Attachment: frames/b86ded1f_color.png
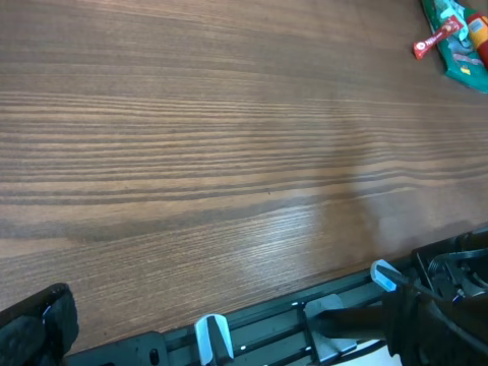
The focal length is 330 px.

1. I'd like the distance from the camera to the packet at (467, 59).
about 69.2 cm
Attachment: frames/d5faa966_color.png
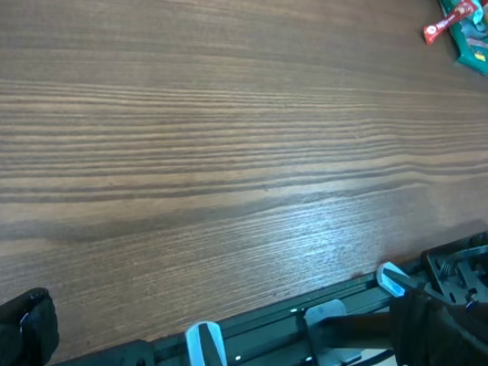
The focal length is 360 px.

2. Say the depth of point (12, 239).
about 25.5 cm
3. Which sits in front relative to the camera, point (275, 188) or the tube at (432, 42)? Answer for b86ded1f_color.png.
point (275, 188)
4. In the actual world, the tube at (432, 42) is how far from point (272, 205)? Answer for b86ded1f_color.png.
about 52.5 cm
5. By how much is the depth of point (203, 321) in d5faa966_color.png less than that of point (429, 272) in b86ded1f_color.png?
8.5 cm
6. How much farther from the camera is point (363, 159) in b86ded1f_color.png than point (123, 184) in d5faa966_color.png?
14.8 cm
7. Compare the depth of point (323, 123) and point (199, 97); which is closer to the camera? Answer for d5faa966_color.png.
point (199, 97)
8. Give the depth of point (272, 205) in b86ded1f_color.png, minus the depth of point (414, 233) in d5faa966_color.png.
-7.0 cm
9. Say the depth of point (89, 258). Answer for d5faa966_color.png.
about 27.2 cm
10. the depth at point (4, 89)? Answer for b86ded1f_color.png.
about 29.1 cm
